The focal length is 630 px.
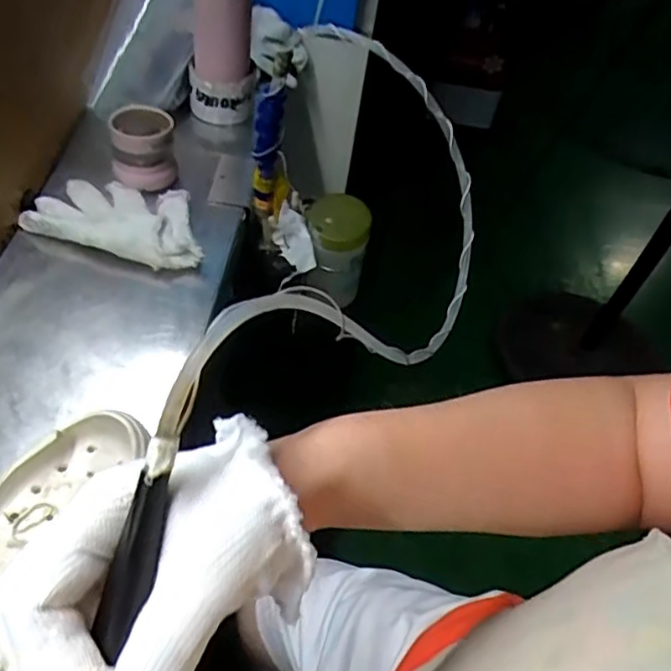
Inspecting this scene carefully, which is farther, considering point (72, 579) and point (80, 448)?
point (80, 448)

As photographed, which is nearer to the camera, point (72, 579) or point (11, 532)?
point (72, 579)

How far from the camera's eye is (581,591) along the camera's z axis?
0.24 m

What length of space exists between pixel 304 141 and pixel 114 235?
1.975 ft

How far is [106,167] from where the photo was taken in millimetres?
721

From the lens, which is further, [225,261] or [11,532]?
[225,261]

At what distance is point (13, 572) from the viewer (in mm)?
220

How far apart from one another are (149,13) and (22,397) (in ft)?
1.59

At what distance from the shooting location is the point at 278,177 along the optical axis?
694 millimetres

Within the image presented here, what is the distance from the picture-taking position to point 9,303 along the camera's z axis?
0.58 metres

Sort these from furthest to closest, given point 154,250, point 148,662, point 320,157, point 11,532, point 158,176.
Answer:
point 320,157, point 158,176, point 154,250, point 11,532, point 148,662

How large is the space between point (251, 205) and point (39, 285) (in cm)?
24.0

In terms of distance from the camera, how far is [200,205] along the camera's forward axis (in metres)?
0.69

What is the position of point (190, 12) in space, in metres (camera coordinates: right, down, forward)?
(-0.163, -0.364, 0.711)

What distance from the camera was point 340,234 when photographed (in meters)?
0.76

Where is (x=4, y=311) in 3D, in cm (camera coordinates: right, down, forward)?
(-30.0, -2.2, 57.3)

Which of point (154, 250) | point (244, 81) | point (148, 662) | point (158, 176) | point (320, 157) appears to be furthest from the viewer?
point (320, 157)

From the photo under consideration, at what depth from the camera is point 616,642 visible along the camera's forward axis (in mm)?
208

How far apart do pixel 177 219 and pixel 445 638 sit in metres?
0.47

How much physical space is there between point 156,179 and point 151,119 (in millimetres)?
65

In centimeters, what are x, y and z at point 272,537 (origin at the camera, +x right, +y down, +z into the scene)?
(-2.2, 6.9, 21.6)

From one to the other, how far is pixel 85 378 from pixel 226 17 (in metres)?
0.42

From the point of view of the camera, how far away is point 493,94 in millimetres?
2379
